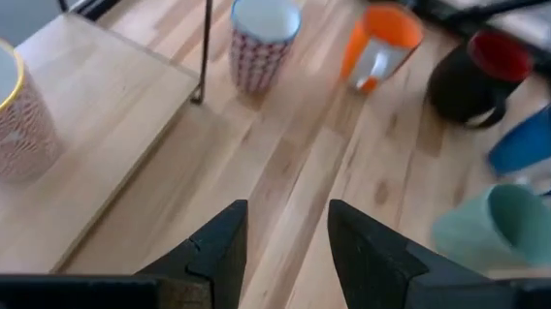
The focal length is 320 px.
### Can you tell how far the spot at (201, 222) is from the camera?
34.6 centimeters.

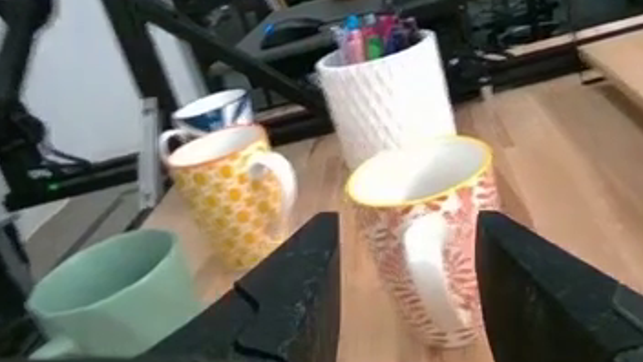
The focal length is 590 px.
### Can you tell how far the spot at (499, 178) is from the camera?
52.5 centimeters.

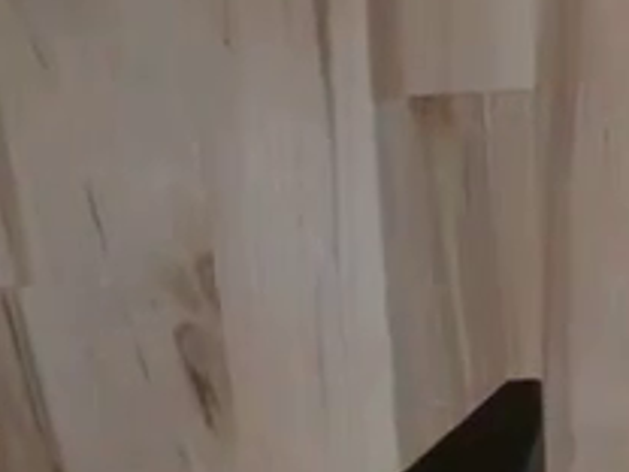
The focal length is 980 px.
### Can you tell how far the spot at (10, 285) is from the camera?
27.7 centimeters.

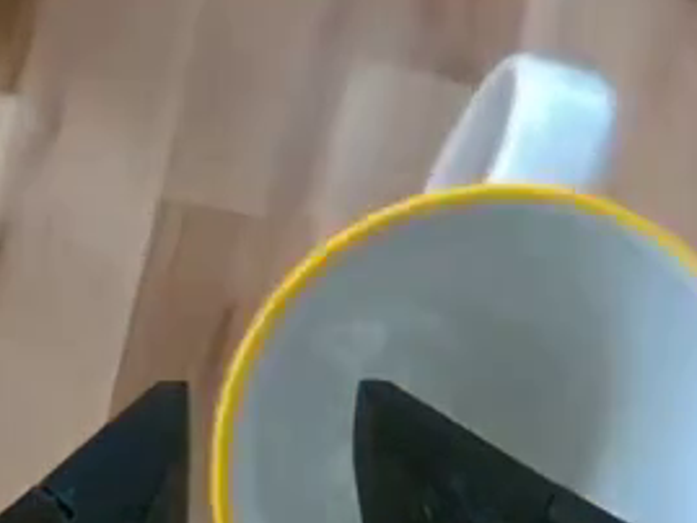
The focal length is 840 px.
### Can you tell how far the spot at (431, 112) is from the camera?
23.9 centimeters.

